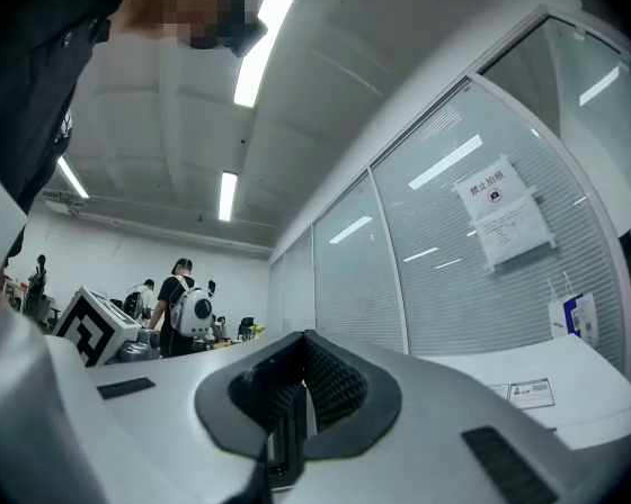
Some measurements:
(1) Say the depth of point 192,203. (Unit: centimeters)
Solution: Roughly 333.9cm.
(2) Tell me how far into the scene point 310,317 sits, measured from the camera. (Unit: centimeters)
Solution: It's about 185.8cm away.
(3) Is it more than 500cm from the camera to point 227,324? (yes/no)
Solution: No
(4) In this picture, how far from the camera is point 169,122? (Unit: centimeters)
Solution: 161.8cm, roughly.
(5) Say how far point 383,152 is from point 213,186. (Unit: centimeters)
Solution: 321.3cm
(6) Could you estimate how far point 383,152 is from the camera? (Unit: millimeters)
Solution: Approximately 1236mm.
